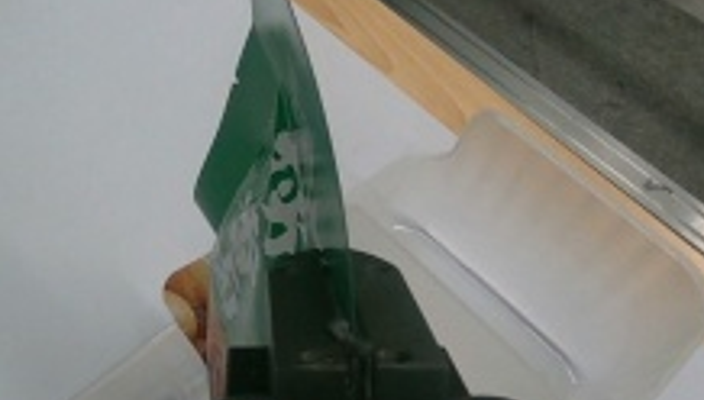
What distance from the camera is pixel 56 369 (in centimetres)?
31.0

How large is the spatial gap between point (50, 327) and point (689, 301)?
27.6cm

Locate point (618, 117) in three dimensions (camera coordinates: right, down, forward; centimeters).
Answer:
(46.5, -14.1, 132.5)

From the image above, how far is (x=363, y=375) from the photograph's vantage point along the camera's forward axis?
0.082m

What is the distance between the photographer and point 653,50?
1.426m

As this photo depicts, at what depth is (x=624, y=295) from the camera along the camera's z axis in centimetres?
30.8

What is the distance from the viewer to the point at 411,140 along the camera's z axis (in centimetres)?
42.0

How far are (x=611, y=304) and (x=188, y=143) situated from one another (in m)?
0.232

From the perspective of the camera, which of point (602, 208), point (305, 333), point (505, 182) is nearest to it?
point (305, 333)

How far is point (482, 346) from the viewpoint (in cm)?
34.6

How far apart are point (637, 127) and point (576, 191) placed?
1.100 m

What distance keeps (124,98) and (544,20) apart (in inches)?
46.33

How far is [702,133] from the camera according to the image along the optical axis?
1330mm

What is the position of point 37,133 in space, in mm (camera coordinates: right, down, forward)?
(-178, -38, 383)

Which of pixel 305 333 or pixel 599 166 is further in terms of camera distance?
pixel 599 166

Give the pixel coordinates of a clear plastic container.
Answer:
[540,282]

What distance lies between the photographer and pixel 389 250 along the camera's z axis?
0.369 metres

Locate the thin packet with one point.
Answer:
[285, 169]

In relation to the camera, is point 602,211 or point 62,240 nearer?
point 602,211
